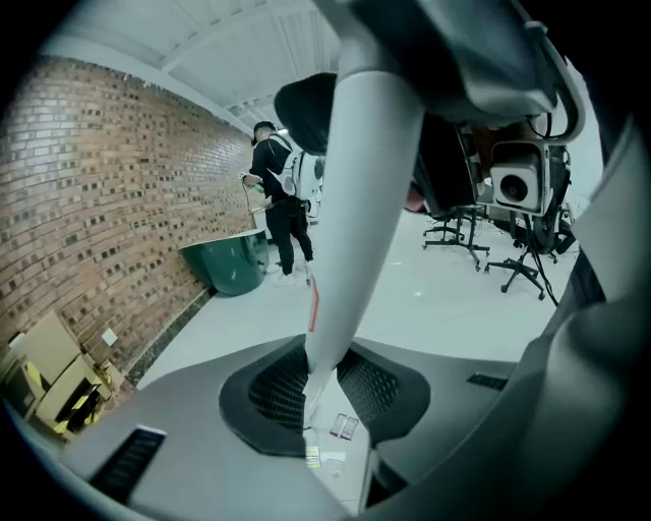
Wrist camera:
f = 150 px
Point to any bin. -> (226, 264)
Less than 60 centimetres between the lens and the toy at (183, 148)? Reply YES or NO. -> Toy not found.
Camera-to-pixel (261, 119) range? Round it. Write numbers in words. -> Two hundred thirty-five centimetres.
please estimate depth for pixel (244, 251)
Round it. Write numbers in words. -> One hundred thirty-three centimetres.
